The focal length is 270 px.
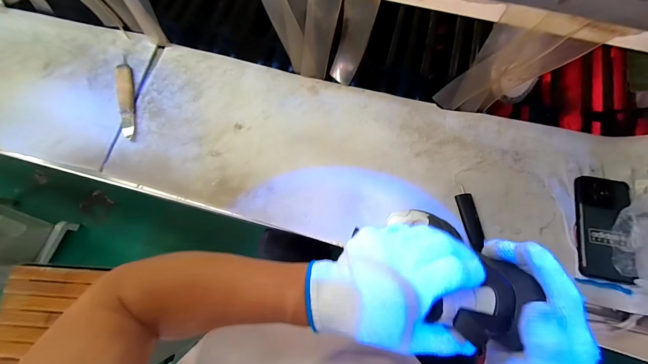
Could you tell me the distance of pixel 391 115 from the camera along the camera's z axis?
51.3 centimetres

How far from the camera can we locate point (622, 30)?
0.310 metres

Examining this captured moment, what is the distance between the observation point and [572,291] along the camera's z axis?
23.2cm

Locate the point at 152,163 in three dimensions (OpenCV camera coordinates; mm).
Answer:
(-318, -35, 504)

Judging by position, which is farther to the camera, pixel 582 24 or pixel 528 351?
pixel 582 24

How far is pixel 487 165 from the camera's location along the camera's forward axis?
1.610 feet

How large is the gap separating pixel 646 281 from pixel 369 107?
493mm

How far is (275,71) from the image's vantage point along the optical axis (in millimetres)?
544

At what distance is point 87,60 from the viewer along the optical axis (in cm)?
57.0

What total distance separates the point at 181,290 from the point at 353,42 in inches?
17.53

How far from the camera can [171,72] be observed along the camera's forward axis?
1.841 feet

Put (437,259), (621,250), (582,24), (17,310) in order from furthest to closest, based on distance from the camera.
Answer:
(17,310) > (621,250) > (582,24) > (437,259)

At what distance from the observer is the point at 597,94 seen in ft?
1.967

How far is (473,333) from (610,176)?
0.479 metres

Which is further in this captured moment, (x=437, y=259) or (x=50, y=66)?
(x=50, y=66)

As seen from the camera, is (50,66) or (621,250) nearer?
(621,250)

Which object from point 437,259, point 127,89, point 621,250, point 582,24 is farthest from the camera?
point 127,89

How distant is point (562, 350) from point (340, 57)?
500mm

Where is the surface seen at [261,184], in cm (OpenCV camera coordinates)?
(-11.2, 0.5, 48.6)

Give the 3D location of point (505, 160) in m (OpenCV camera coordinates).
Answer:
(0.329, -0.040, 0.493)

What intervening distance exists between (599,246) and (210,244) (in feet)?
5.113

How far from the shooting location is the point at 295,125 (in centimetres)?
50.6

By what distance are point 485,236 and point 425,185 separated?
0.127m
